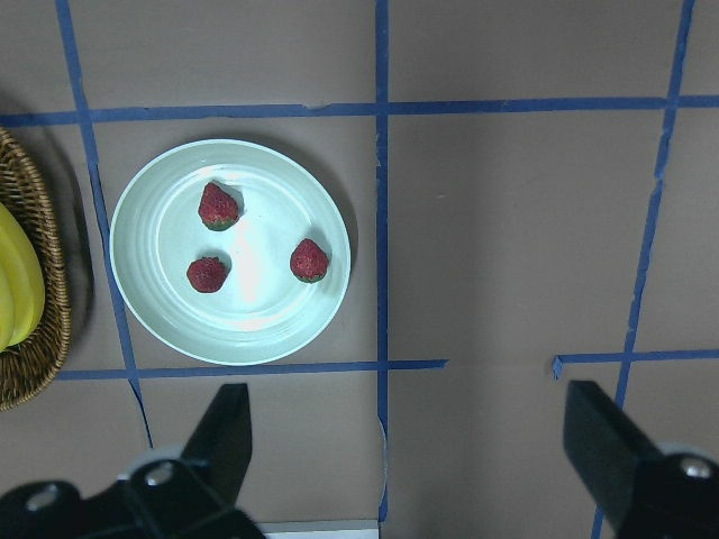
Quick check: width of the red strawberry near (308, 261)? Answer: It's about 3.2 centimetres across.
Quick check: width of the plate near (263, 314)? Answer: It's about 19.7 centimetres across.
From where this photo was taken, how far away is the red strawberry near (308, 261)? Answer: Approximately 43.1 centimetres.
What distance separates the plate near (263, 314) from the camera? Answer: Around 47.2 centimetres.
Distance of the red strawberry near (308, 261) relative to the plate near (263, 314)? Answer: Estimated: 7.7 centimetres.
